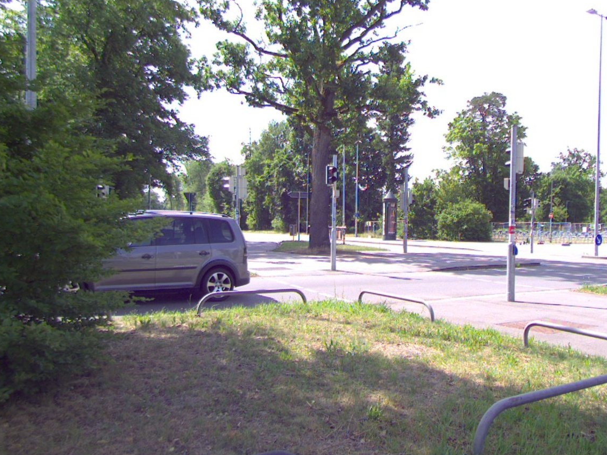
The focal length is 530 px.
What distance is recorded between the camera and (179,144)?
3028cm

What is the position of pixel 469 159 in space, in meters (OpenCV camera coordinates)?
(25.36, -9.89, 79.19)

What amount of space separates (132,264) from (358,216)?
64947 millimetres

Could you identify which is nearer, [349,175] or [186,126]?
[186,126]

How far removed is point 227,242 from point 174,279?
3.92 ft

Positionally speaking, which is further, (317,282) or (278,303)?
(317,282)

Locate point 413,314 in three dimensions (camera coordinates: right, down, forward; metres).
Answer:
(1.66, 1.27, 7.87)

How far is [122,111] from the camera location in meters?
30.2

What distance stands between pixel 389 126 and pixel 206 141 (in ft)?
127

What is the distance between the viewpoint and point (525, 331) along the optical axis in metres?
6.80

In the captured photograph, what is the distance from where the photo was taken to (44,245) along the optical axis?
3.81 metres

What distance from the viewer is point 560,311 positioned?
871 cm

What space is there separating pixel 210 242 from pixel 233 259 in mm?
543

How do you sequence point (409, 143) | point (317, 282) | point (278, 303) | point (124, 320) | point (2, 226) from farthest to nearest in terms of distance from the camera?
point (409, 143) → point (317, 282) → point (278, 303) → point (124, 320) → point (2, 226)

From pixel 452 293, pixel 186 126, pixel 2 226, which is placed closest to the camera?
pixel 2 226

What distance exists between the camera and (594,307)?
9.07 meters

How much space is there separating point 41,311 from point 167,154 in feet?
104

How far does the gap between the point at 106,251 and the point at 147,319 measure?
3.21 metres

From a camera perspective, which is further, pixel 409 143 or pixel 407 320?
pixel 409 143

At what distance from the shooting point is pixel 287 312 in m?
7.89

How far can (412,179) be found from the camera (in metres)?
60.6

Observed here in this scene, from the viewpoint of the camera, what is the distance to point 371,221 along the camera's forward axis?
67.2 m

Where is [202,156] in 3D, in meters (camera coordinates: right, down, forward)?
(-6.42, -4.32, 33.82)
